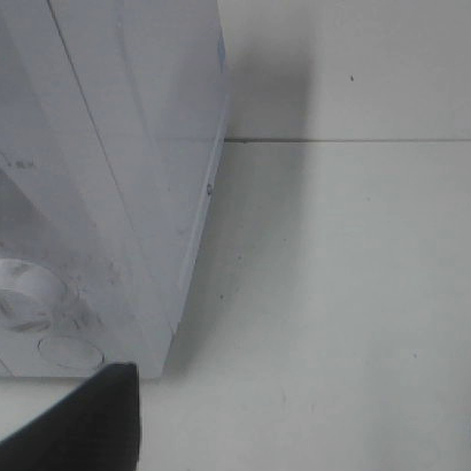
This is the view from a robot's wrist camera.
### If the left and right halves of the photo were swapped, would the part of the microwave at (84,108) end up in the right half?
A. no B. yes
B

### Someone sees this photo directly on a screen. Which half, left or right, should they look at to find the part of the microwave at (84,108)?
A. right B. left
B

